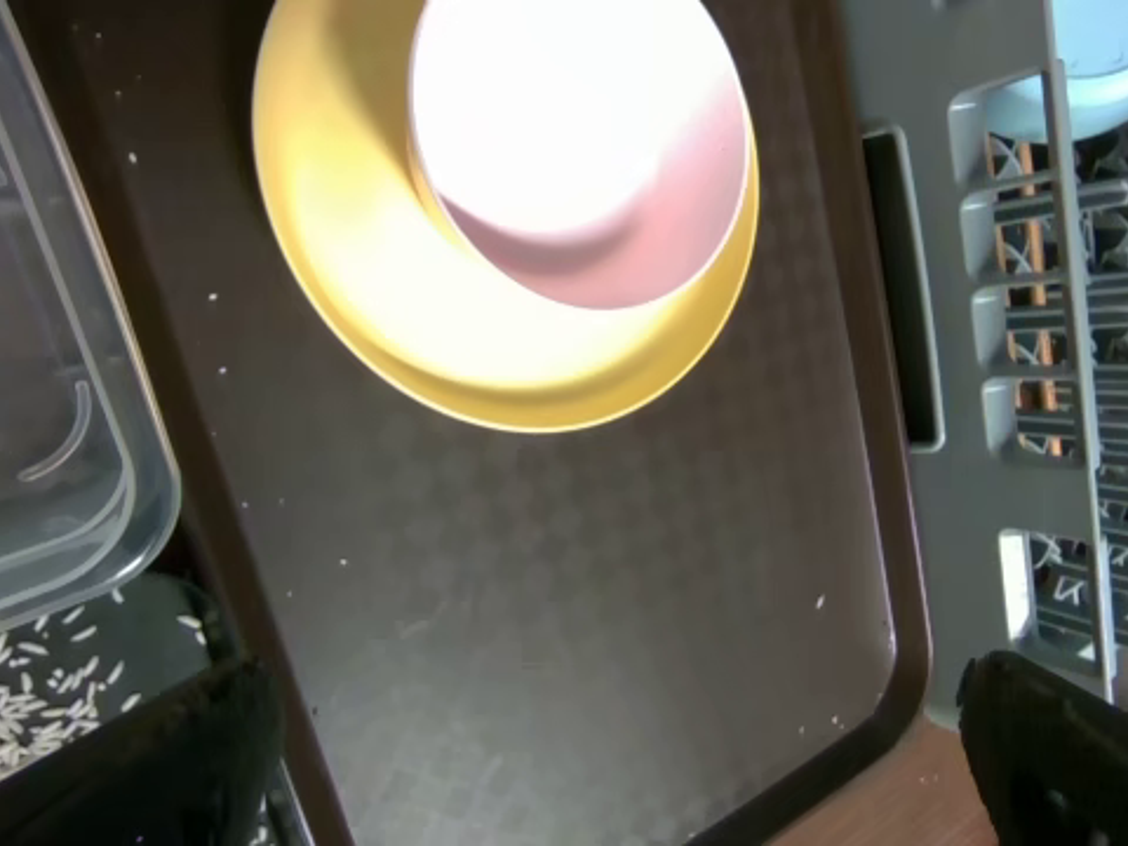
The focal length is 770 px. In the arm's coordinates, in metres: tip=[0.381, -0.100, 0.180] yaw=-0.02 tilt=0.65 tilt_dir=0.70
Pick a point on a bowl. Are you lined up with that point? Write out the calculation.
Bowl: at (581, 151)
Going straight down, the gripper lands at: (335, 499)
Gap right in the image ≈ 0.086 m
Gap up in the image ≈ 0.128 m
Image right, in the arm's axes = (cos(yaw), sin(yaw)) = (cos(-0.02), sin(-0.02)) = (1.000, -0.020)
Image up, in the arm's axes = (-sin(yaw), cos(yaw)) = (0.020, 1.000)
Move = gap right · image right + gap up · image up = 0.086 · (1.000, -0.020) + 0.128 · (0.020, 1.000) = (0.089, 0.126) m
Goal = tip + move = (0.381, -0.100) + (0.089, 0.126) = (0.470, 0.026) m
Length of the move = √(0.089² + 0.126²) = 0.154 m
Lined up (within 0.02 m)? 0.154 ≥ 0.02, so no
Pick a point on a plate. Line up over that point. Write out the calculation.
Plate: at (525, 363)
Going straight down, the gripper lands at: (335, 499)
Gap right in the image ≈ 0.067 m
Gap up in the image ≈ 0.047 m
Image right, in the arm's axes = (cos(yaw), sin(yaw)) = (cos(-0.02), sin(-0.02)) = (1.000, -0.020)
Image up, in the arm's axes = (-sin(yaw), cos(yaw)) = (0.020, 1.000)
Move = gap right · image right + gap up · image up = 0.067 · (1.000, -0.020) + 0.047 · (0.020, 1.000) = (0.068, 0.046) m
Goal = tip + move = (0.381, -0.100) + (0.068, 0.046) = (0.449, -0.054) m
Length of the move = √(0.068² + 0.046²) = 0.082 m
Lined up before the move (within 0.02 m)? 0.082 ≥ 0.02, so no
